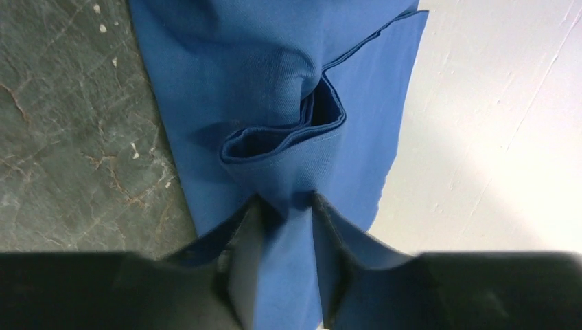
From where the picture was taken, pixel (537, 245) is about 52 cm away.
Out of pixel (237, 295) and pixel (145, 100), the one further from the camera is pixel (145, 100).
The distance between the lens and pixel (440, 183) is 55 cm.
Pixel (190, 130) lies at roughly 15 cm from the camera.
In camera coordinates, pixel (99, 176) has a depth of 14 cm.
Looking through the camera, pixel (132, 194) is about 16 cm away.
